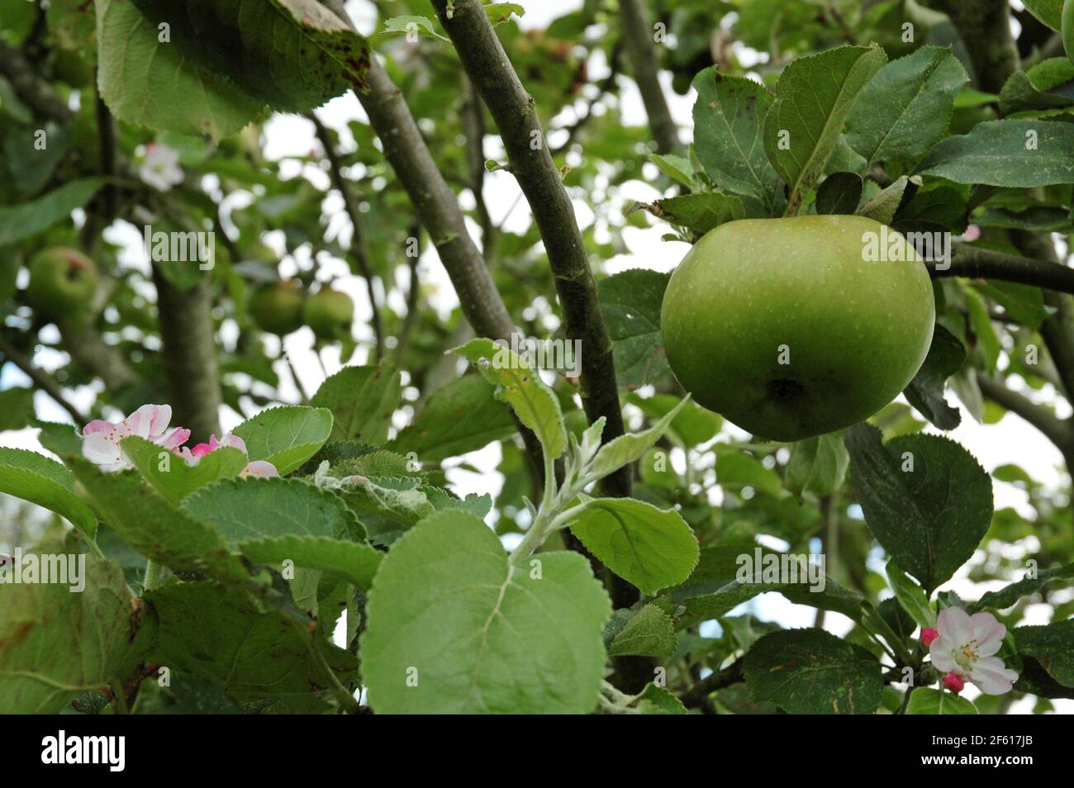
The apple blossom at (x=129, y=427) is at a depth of 0.475 meters.
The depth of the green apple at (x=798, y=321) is 0.492 meters.
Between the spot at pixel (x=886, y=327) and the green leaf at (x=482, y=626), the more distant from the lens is the spot at pixel (x=886, y=327).
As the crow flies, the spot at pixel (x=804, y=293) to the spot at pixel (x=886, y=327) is 0.031 meters.
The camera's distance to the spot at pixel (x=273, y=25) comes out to 0.493 meters.
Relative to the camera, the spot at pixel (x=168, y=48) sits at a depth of 0.523 meters.
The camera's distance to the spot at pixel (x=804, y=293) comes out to 0.488 meters.
